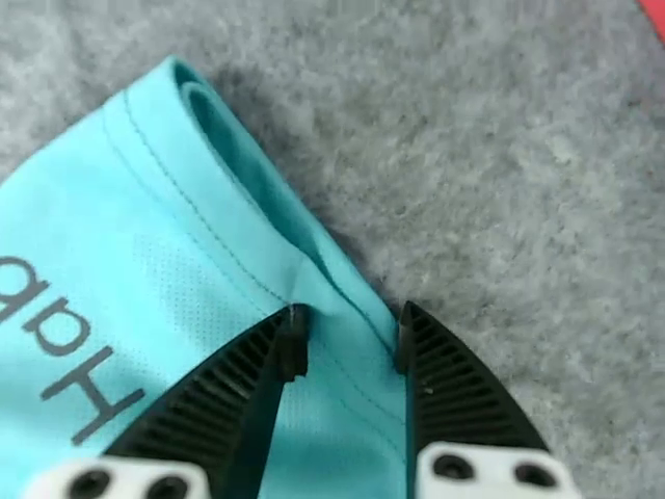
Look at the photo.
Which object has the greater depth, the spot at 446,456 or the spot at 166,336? The spot at 166,336
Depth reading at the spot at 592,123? 12.7 centimeters
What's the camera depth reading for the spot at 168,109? 11.5 centimeters
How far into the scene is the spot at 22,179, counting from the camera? 12.7 centimeters
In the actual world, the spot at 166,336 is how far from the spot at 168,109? 5.9 centimeters
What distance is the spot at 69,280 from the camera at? 12.8 centimeters
